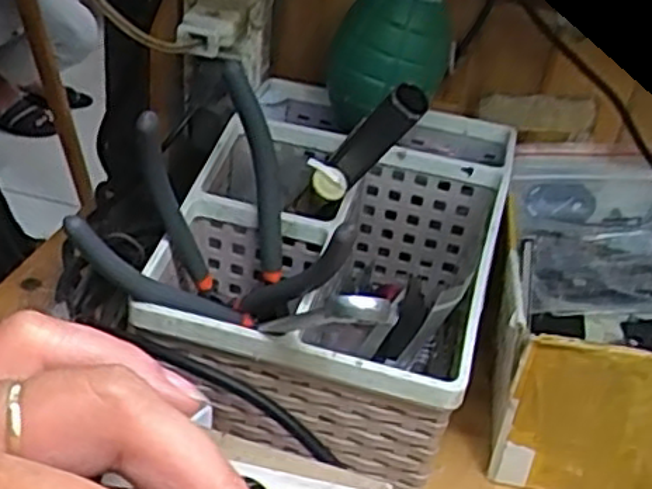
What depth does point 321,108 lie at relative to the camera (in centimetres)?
47.8

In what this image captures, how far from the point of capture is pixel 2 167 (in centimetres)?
190.2

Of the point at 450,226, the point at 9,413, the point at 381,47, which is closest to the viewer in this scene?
the point at 9,413

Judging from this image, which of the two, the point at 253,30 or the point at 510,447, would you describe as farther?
the point at 253,30

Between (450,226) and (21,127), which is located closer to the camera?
(450,226)

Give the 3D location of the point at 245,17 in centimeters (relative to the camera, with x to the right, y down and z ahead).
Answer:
(-4.4, -12.2, 44.1)

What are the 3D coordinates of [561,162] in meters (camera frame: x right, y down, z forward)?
(0.127, -0.044, 0.448)

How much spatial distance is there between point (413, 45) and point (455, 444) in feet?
0.63

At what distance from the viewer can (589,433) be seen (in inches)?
13.91

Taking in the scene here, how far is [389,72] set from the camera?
392mm

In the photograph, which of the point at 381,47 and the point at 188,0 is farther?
the point at 188,0

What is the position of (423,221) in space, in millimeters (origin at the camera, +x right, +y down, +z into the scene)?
(52, -12, 441)

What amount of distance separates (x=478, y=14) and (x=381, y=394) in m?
0.22

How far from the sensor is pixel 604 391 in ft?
1.10

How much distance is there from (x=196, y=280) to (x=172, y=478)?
0.24 m

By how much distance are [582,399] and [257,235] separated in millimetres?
165

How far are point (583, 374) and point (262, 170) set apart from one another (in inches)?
6.36

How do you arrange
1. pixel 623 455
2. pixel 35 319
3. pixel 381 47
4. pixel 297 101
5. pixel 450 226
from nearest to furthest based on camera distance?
1. pixel 35 319
2. pixel 623 455
3. pixel 381 47
4. pixel 450 226
5. pixel 297 101

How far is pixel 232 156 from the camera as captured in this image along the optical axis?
0.43 meters

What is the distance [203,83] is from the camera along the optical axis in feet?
1.55

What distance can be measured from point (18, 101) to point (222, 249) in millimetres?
1780

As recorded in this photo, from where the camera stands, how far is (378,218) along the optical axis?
1.466 ft

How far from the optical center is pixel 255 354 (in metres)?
0.34
